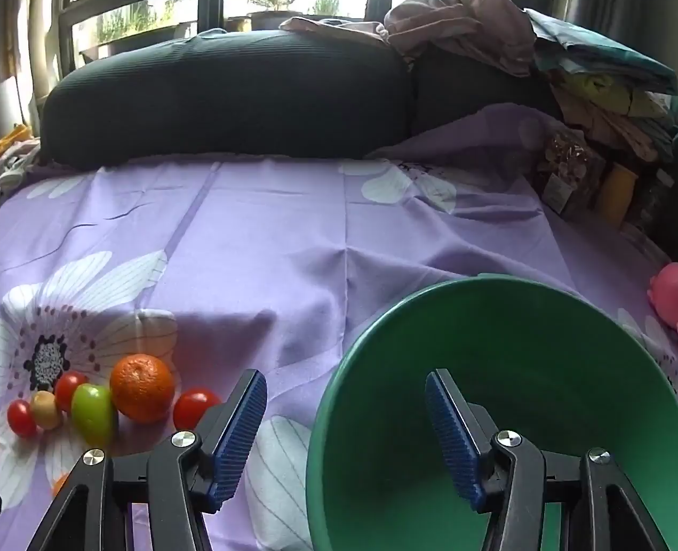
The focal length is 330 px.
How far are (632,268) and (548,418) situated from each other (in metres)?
0.38

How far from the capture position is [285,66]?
43.1cm

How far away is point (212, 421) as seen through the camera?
83 millimetres

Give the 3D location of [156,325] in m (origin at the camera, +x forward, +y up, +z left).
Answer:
(0.192, -0.031, 0.121)

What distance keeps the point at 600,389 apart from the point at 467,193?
0.918 feet

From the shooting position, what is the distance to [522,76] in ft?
1.36

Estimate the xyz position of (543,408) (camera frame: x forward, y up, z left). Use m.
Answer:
(0.163, -0.081, -0.127)

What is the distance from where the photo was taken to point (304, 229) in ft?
1.04

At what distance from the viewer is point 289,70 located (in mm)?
433

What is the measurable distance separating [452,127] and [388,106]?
105mm

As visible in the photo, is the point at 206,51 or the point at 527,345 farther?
the point at 206,51

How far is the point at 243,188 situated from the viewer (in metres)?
0.38

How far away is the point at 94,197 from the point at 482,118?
558 mm

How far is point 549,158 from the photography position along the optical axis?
1.345 ft

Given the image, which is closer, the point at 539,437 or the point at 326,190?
the point at 539,437

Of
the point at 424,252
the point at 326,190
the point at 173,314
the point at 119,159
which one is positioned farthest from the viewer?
the point at 119,159

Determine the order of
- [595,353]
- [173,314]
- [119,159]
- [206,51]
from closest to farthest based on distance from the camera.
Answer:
[595,353]
[173,314]
[206,51]
[119,159]

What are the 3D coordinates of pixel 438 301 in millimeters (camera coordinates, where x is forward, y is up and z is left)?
(158, -13, -49)

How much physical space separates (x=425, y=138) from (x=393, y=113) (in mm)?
65

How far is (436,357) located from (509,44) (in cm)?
50.4

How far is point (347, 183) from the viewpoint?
39.5 centimetres

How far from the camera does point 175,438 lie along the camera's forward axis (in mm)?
72

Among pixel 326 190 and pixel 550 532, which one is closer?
pixel 550 532
